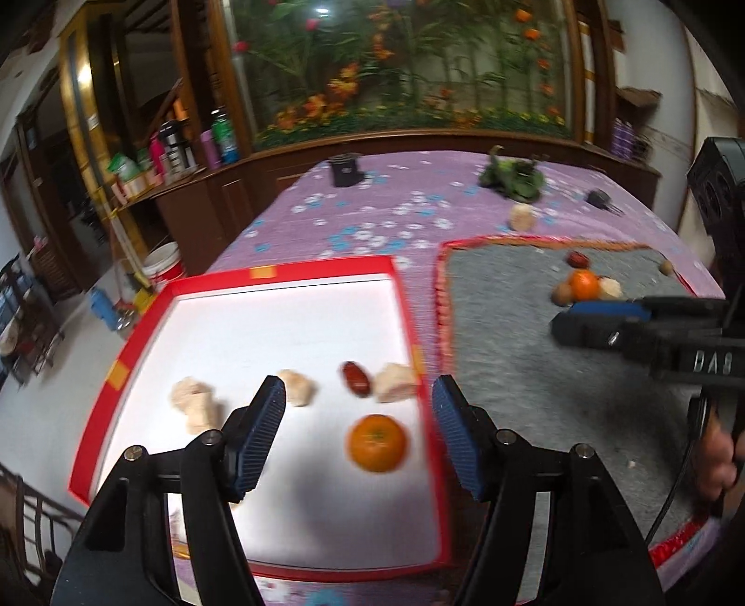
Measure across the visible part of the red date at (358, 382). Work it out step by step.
Physical span ≈ 2.9 cm
Edge pixels: (342, 363), (369, 395)
Span in the image = √((369 − 342)² + (395 − 363)²) = 42 px
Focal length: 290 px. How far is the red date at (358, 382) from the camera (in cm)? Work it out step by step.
Depth = focal length × physical span / span in the image = 290 × 2.9 / 42 = 20.0 cm
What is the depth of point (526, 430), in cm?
14.8
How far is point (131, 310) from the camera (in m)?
1.544
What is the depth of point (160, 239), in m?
1.774
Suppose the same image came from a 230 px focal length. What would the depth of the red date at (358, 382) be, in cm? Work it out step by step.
Depth = focal length × physical span / span in the image = 230 × 2.9 / 42 = 15.9 cm
